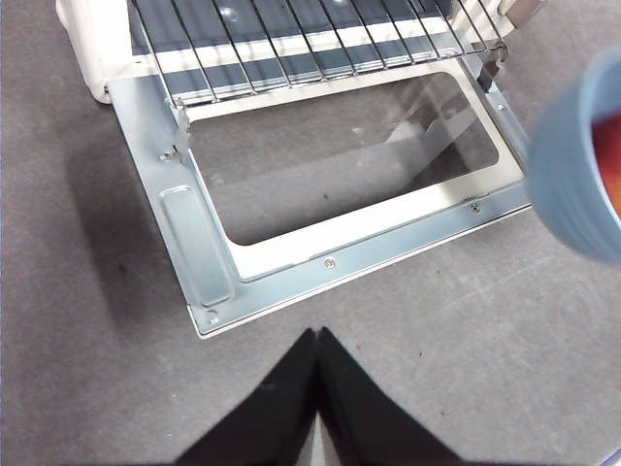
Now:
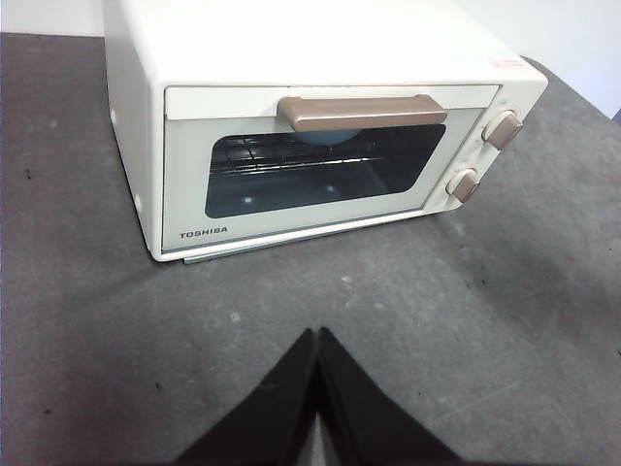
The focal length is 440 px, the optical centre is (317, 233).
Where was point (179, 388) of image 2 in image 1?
[150, 271]
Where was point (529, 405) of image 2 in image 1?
[560, 282]
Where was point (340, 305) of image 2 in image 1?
[350, 165]
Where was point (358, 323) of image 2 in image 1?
[372, 189]
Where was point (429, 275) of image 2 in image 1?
[460, 126]
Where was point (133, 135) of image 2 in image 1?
out of view
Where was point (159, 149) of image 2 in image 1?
out of view
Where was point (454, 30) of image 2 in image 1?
out of view
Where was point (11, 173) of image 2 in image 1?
out of view
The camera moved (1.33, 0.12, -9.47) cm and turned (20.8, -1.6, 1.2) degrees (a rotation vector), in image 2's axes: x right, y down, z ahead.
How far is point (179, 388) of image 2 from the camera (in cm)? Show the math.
In image 1: (150, 271)
Lens distortion: small
Without the rotation = (150, 271) rotated by (-20.8, 1.6, -1.2) degrees = (150, 448)
Disparity in y = 448 - 388 = 60 px
Pixels from centre = 448 - 233 = 215 px
Depth = (focal length * move down - pixels from centre * move ahead) / disparity = (440 * 0.12 - 215 * (-9.47)) / 60 = (52.8 - (-2036.05)) / 60 = 2088.85 / 60 = 34.8 cm
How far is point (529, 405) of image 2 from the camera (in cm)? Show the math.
In image 1: (560, 282)
Lens distortion: small
Without the rotation = (560, 282) rotated by (-20.8, 1.6, -1.2) degrees = (609, 455)
Disparity in x = 609 - 529 = 80 px
Pixels from centre = 609 - 317 = 292 px
Depth = (focal length * move right - pixels from centre * move ahead) / disparity = (440 * 1.33 - 292 * (-9.47)) / 80 = (585.2 - (-2765.24)) / 80 = 3350.44 / 80 = 41.9 cm
